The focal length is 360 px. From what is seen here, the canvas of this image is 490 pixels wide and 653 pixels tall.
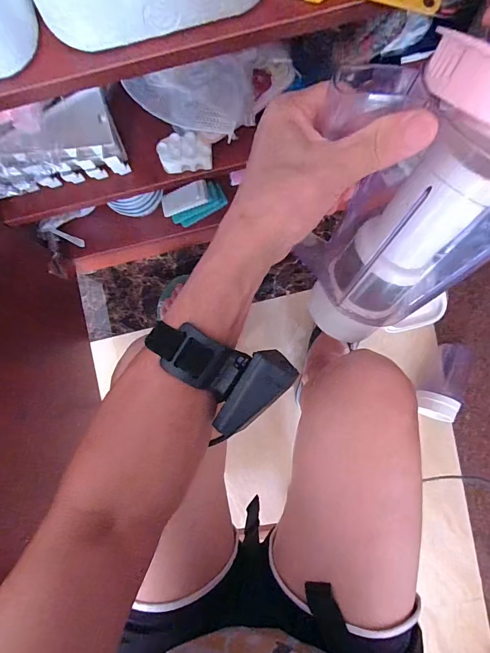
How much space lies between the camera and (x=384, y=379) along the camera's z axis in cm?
31.7

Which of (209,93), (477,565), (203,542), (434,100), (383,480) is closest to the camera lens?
(434,100)

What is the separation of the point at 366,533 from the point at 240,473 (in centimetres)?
54.4

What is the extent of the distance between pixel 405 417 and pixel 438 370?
57.6cm

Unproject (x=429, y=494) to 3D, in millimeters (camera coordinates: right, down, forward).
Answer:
(426, 394, 782)

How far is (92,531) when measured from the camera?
0.686 ft

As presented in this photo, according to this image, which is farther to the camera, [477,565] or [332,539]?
[477,565]

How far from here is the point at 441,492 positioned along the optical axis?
782mm

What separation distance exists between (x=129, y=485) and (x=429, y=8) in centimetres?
44.7

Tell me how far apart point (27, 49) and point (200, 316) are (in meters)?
0.273

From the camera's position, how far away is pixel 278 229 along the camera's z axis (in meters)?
0.251

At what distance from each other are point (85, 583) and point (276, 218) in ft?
0.842

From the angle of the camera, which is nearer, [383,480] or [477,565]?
[383,480]

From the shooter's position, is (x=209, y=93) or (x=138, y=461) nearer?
(x=138, y=461)

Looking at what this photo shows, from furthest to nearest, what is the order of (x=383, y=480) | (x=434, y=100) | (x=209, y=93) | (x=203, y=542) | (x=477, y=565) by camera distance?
1. (x=477, y=565)
2. (x=209, y=93)
3. (x=203, y=542)
4. (x=383, y=480)
5. (x=434, y=100)

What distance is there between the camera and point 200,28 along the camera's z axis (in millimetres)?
346

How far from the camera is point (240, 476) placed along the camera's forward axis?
802 millimetres

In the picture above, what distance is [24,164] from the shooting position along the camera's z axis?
49.8cm

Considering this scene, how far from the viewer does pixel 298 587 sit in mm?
341

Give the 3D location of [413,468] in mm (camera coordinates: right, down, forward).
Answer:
(153, 131, 310)

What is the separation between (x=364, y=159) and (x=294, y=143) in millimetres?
44

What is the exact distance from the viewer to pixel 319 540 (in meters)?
0.329

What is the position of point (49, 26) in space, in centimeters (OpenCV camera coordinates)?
(-15.6, -23.2, 32.7)
